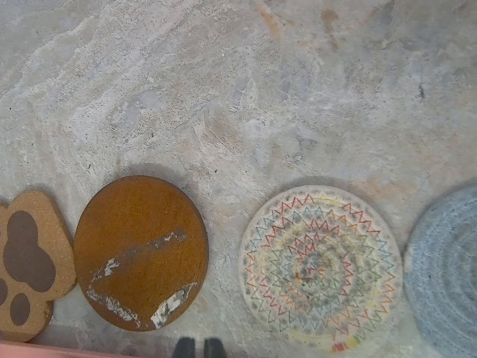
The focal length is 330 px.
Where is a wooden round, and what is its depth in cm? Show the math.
Location: (141, 237)
Opposite edges: (74, 253), (207, 253)
Span in pixels = 207 - 74 = 133 px
Physical span ≈ 11.0 cm
Distance = focal length × physical span / span in pixels = 330 × 11.0 / 133 = 27.3 cm
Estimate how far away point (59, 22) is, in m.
0.303
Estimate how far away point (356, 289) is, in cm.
22.4
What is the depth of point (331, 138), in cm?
23.9
